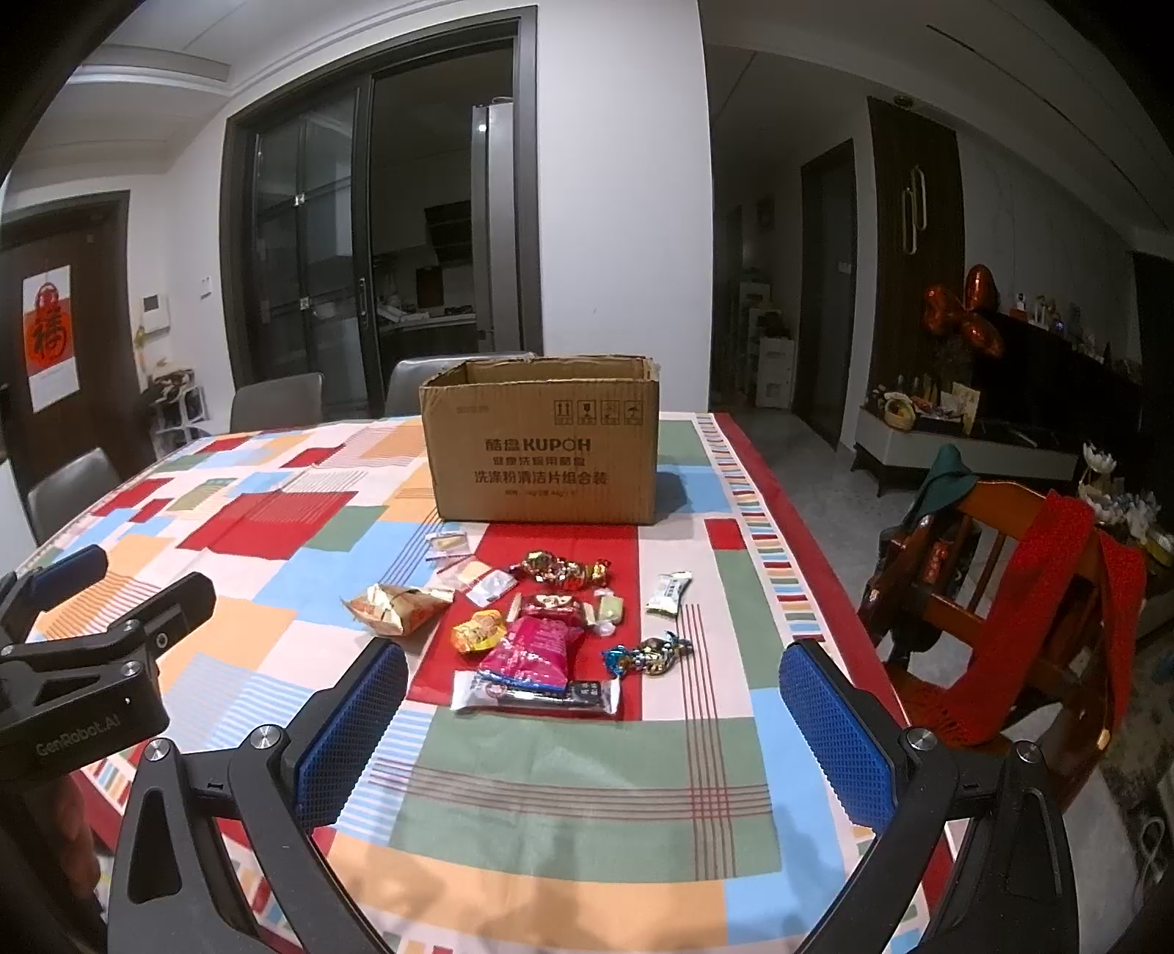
**Would the gold crumpled packet at <396, 608> have to move rightward in the picture to reach its centre?**
yes

**Which side of the white sachet at <669, 591> is the gold crumpled packet at <396, 608> not on, left or right?**
right

**Suppose the yellow candy at <477, 631> and the white sachet at <669, 591> swapped positions. From the camera's view, which side of the yellow candy at <477, 631> would the white sachet at <669, 591> sit on, left or right?**
left

